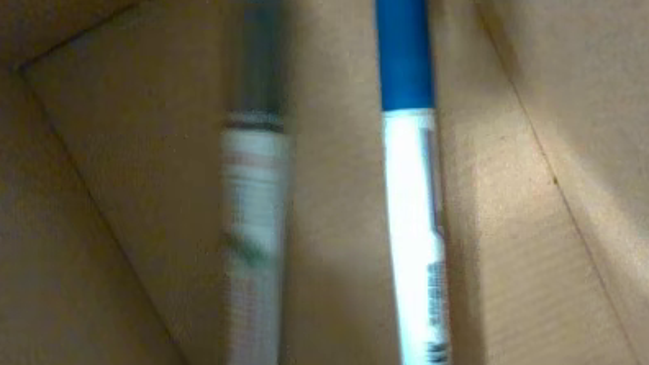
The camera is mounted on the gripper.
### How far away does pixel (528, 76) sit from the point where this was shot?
About 13.8 cm from the camera.

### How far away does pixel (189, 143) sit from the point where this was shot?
About 16.8 cm from the camera.

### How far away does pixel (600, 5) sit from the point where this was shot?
About 8.9 cm from the camera.

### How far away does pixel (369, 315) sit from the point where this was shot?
About 16.5 cm from the camera.

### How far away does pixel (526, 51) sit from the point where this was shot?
About 13.2 cm from the camera.

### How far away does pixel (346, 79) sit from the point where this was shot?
About 16.1 cm from the camera.

